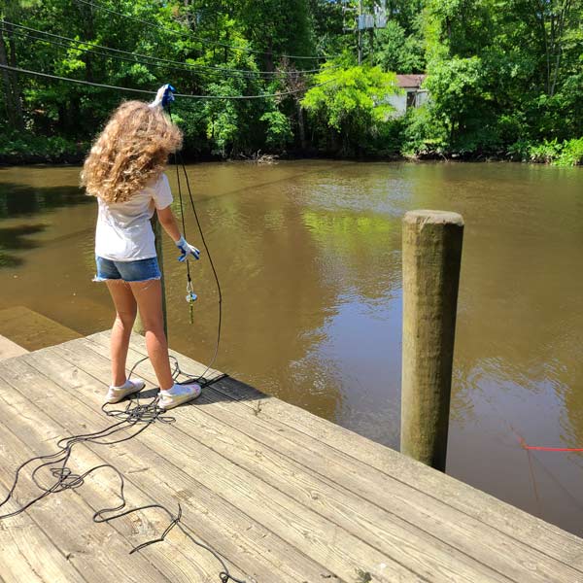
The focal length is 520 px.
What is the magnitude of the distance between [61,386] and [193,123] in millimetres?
23675

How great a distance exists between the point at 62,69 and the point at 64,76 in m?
0.30

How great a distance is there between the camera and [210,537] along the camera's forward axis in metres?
2.05

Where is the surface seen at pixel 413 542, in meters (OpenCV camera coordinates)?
(0.47, 0.96, 2.00)

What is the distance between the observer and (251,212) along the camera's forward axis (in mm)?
12852

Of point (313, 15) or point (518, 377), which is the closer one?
point (518, 377)

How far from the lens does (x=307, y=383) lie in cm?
497

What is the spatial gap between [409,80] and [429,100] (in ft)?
38.3

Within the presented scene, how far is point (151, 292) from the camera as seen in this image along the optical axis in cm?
277

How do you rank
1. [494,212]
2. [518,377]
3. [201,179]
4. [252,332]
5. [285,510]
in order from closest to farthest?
[285,510] → [518,377] → [252,332] → [494,212] → [201,179]

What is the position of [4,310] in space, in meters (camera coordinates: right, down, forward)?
(-3.60, 0.24, 6.57)

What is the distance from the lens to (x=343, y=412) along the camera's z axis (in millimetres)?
4523

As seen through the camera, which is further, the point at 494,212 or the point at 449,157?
the point at 449,157

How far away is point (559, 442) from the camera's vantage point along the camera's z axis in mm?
4102

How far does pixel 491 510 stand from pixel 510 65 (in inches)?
1052

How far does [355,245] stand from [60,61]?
1997 centimetres

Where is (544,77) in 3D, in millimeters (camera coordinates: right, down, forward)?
(12813, -10846, 26531)

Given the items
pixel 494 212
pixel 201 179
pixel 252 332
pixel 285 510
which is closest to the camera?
pixel 285 510

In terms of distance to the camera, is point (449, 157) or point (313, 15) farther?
point (313, 15)

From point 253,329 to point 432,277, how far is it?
3927mm

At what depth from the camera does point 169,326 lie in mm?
6180

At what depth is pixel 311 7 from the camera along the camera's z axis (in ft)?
144

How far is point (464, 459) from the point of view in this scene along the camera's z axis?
3.93 m
